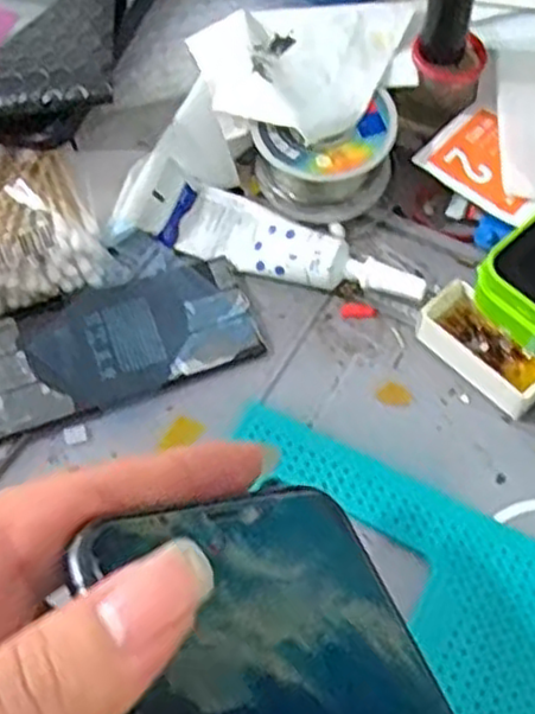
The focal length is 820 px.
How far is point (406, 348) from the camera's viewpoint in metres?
0.297

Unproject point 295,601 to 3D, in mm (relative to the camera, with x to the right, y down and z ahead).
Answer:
(21, 176, 606)

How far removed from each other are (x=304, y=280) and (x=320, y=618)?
1.232 ft

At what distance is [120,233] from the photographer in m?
0.312

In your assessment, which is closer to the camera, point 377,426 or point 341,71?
point 377,426

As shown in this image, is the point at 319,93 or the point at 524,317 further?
the point at 319,93

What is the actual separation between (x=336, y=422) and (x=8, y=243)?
0.132m

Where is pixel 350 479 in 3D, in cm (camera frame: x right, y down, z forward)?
(2.7, 3.9, 26.8)

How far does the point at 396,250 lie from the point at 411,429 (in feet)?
0.250

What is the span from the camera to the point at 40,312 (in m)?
0.294

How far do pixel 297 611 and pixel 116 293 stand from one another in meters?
0.376

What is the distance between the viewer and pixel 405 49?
1.036ft

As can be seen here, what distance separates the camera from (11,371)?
283 mm

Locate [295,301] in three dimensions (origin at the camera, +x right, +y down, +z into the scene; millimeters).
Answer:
(11, -21, 307)

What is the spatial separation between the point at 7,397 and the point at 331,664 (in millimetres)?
412

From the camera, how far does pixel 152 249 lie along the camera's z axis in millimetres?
315

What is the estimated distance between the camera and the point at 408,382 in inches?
11.38

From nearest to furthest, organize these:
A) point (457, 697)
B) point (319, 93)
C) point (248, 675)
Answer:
1. point (457, 697)
2. point (319, 93)
3. point (248, 675)

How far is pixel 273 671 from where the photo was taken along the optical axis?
0.607 metres

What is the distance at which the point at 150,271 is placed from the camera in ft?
1.023

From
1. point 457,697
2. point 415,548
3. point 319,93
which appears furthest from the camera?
point 319,93

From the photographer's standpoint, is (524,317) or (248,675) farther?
(248,675)

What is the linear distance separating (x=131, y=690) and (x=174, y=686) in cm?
48.1
